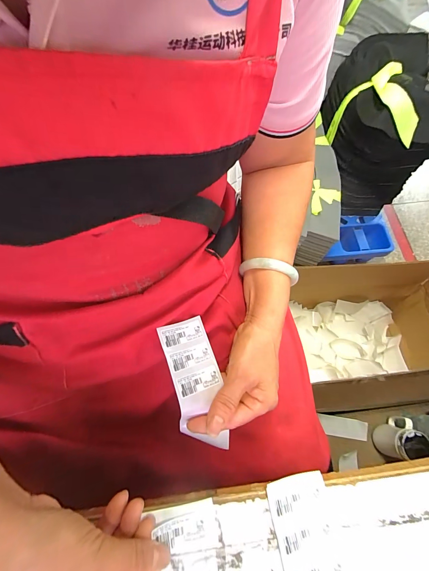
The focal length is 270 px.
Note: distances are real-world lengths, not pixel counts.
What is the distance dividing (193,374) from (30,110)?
0.783 feet

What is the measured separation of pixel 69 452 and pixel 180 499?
0.550 ft

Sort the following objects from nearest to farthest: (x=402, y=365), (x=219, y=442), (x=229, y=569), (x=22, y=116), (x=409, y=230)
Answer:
(x=22, y=116) < (x=229, y=569) < (x=219, y=442) < (x=402, y=365) < (x=409, y=230)

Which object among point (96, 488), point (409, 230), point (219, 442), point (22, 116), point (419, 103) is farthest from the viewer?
point (409, 230)

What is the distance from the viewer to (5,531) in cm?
16.2

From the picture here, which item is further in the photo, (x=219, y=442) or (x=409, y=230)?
(x=409, y=230)

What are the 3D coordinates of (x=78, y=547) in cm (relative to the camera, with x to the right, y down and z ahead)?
(-8.7, 16.8, 17.4)

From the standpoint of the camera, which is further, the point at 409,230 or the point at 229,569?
the point at 409,230

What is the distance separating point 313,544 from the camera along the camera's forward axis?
226mm

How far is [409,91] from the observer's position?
767 millimetres

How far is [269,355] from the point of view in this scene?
27.0 cm

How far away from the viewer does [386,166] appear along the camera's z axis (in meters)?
0.843

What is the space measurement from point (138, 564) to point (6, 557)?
0.085m

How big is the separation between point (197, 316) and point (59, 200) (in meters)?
0.181

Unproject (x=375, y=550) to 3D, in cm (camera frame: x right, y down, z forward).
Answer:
(13.4, 22.2, 22.7)

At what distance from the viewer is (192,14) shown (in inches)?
5.42

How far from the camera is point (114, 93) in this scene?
0.142 metres

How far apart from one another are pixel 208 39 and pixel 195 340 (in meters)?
0.243

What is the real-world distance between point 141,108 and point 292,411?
331 millimetres

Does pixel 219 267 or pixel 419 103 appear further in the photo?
pixel 419 103

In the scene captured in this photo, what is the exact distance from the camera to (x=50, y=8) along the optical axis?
109 millimetres

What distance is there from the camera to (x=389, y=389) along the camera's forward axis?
908 millimetres

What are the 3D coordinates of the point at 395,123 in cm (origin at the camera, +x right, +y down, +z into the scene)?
(49.3, -44.3, 73.8)
